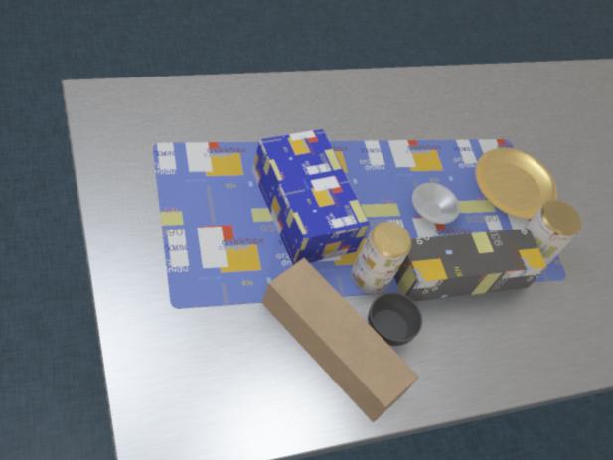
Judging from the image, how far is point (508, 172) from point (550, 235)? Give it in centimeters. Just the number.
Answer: 22
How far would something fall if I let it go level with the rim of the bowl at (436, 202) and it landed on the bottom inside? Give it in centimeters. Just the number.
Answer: 2
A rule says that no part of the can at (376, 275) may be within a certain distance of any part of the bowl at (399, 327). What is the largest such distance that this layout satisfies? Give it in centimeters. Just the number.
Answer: 2
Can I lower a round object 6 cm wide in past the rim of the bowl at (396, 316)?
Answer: Yes.
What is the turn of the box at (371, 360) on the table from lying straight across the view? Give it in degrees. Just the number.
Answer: 46
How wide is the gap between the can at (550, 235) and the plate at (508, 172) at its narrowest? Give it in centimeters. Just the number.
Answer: 2
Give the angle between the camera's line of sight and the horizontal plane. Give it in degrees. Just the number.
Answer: 54
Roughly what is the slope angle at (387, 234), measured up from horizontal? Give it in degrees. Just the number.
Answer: 0
